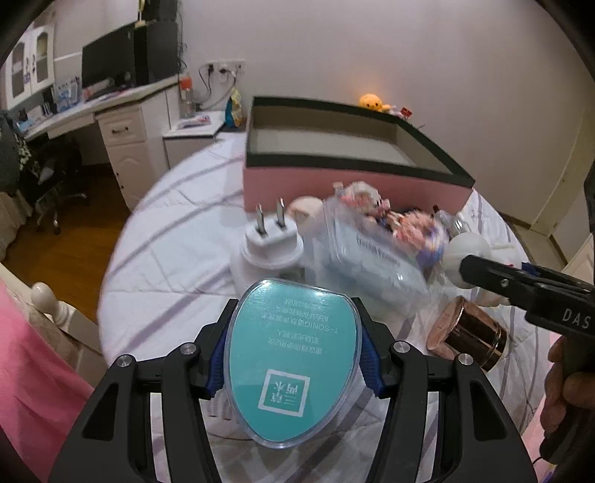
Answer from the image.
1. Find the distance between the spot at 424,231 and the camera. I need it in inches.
7.0 in
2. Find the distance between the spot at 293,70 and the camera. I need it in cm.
104.6 cm
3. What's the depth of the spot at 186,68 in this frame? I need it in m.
0.980 m
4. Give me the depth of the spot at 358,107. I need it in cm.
35.4 cm
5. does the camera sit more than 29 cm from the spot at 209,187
no
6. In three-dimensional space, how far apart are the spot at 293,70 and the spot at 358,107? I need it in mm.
1031 mm
